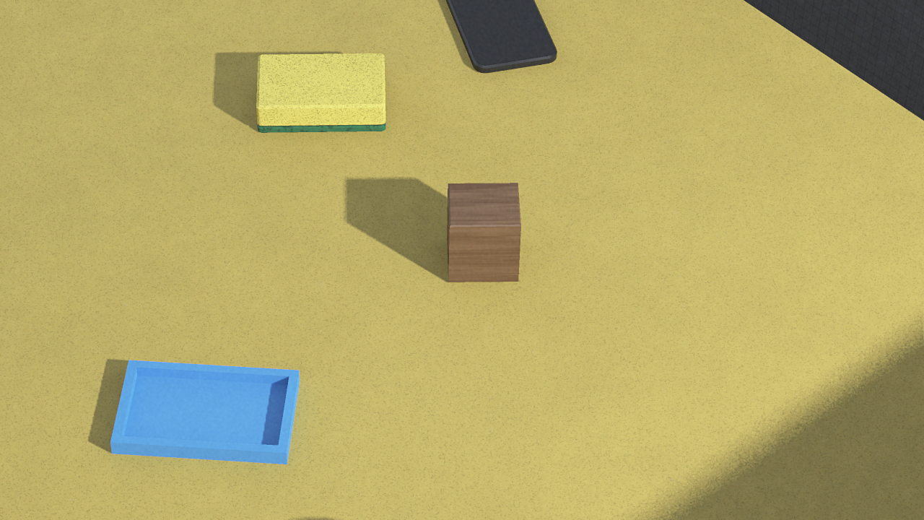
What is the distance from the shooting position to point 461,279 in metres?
1.70

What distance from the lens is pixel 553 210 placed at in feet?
5.77

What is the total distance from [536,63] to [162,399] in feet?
1.47

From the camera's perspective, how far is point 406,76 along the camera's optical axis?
1865mm

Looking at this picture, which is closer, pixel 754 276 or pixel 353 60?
pixel 754 276

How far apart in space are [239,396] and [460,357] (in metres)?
0.16

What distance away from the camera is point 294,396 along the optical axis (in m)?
1.61

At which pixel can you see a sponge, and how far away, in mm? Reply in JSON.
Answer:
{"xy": [320, 92], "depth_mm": 1809}

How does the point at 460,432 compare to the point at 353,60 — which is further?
the point at 353,60

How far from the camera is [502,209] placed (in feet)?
5.50

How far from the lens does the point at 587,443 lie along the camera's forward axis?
1598 mm

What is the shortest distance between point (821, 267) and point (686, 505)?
0.25m

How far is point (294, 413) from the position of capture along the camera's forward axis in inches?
63.30

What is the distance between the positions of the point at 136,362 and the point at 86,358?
1.62 inches

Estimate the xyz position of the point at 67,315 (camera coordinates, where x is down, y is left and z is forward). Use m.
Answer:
(0.040, 0.279, 1.673)

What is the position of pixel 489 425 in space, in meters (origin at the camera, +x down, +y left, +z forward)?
(0.113, -0.018, 1.607)

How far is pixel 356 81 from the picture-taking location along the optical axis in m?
1.82
